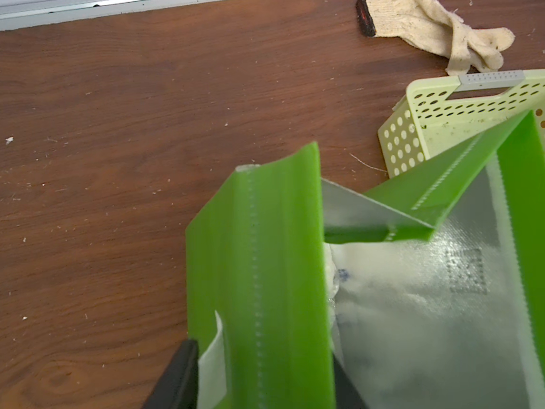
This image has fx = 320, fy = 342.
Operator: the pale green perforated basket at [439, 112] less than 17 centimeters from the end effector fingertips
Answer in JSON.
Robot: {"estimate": false}
